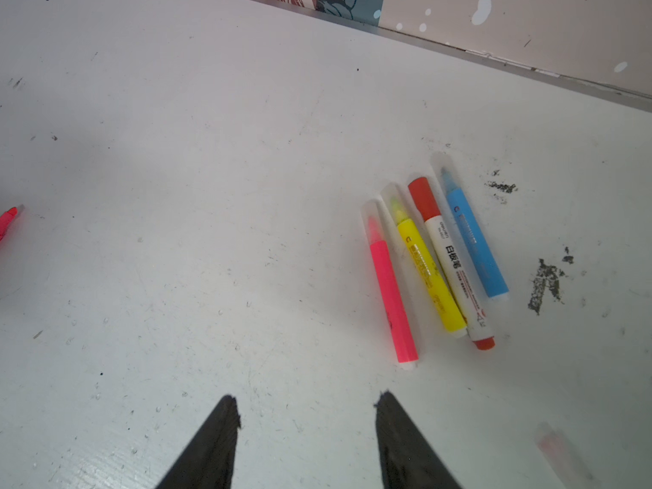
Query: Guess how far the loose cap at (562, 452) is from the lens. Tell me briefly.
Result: About 220 millimeters.
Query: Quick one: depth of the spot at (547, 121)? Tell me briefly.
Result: 315 millimeters, roughly.
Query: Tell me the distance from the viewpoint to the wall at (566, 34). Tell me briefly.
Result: 329 millimeters, roughly.
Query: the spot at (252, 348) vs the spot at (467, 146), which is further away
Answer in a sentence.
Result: The spot at (467, 146) is the farther one.
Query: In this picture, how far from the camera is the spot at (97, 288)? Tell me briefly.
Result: Somewhere near 242 millimeters.
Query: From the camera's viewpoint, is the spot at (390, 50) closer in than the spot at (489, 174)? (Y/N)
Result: N.
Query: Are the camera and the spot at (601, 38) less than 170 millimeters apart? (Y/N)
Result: N.
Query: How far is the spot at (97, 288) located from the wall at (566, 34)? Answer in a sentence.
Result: It comes to 534 millimeters.
